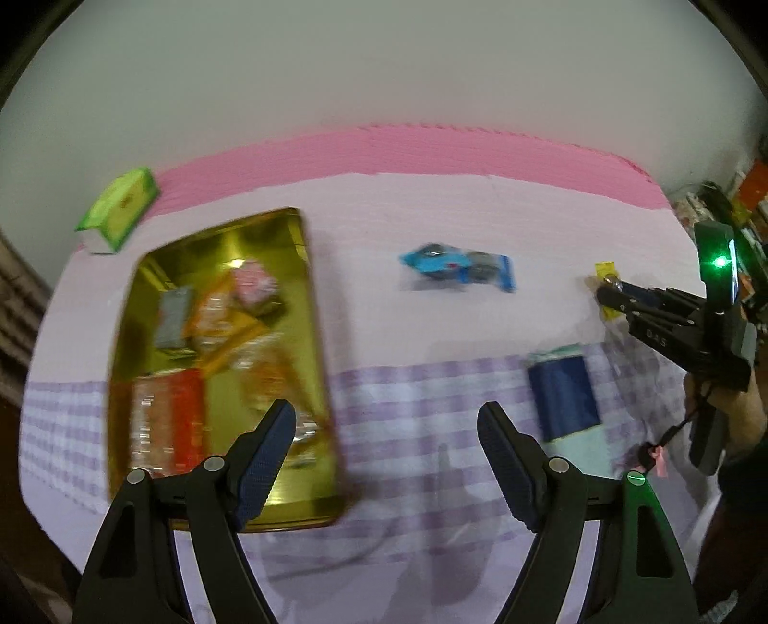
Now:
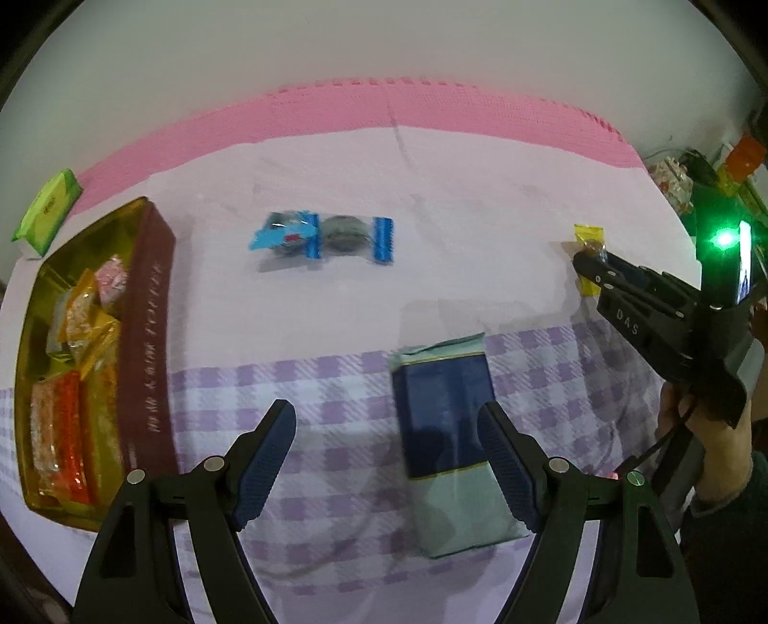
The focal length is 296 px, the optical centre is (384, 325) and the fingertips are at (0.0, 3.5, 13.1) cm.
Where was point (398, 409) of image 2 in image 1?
[535, 395]
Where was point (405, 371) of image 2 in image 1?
[540, 367]
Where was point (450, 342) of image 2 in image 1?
[564, 348]
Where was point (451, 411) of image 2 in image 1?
[571, 396]
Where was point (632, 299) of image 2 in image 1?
[653, 318]
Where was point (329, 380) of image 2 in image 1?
[486, 375]
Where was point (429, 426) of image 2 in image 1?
[558, 407]
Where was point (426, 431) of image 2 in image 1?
[558, 409]
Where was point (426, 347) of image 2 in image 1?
[551, 351]
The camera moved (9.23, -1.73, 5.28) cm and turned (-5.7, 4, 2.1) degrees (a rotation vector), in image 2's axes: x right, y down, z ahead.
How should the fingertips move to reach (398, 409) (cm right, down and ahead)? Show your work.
Match in image 1: (535, 395)
Lens distortion: too large to triangulate
Estimated depth: about 15.1 cm
Right of the camera = (x - centre x) * depth / focal length = (398 - 384) * 15.1 / 296 = 0.7 cm
Down from the camera = (y - centre y) * depth / focal length = (409 - 325) * 15.1 / 296 = 4.3 cm
Offset = (right, down, depth) - fingertips = (0.7, 4.3, 15.1) - (0.0, 3.5, 13.1) = (0.7, 0.8, 2.0) cm
Between the fingers? no
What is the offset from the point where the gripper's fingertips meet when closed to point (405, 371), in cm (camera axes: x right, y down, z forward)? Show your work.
Match in image 1: (540, 367)
Lens distortion: too large to triangulate
Estimated depth: about 15.1 cm
Right of the camera = (x - centre x) * depth / focal length = (405 - 384) * 15.1 / 296 = 1.1 cm
Down from the camera = (y - centre y) * depth / focal length = (371 - 325) * 15.1 / 296 = 2.3 cm
Offset = (right, down, depth) - fingertips = (1.1, 2.3, 15.1) - (0.0, 3.5, 13.1) = (1.1, -1.2, 2.0) cm
Between the fingers? no
